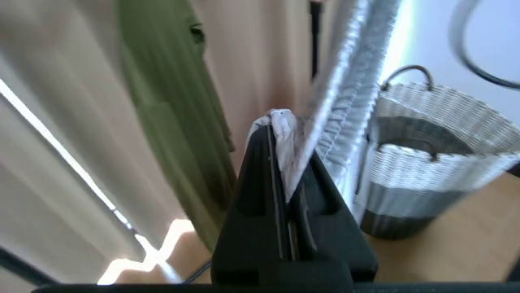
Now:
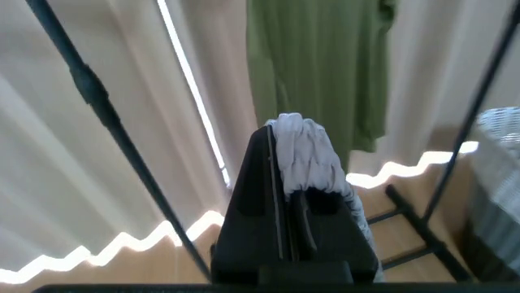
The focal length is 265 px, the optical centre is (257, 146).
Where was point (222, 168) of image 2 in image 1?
[113, 209]
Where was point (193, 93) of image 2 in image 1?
[49, 140]
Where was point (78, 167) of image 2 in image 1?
out of view
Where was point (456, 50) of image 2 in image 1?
[295, 53]
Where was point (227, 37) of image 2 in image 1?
[73, 76]
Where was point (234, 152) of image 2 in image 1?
[120, 188]
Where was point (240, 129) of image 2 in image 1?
[120, 164]
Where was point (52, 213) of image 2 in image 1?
out of view
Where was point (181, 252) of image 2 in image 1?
out of view
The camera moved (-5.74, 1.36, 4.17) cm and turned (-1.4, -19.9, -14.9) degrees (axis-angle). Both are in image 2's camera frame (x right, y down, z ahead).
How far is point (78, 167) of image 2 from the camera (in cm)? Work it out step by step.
Match in image 1: out of view, so can't triangulate
Depth ~ 70.1 cm
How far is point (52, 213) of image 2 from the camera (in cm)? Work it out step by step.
Match in image 1: out of view, so can't triangulate
Depth ~ 79.7 cm
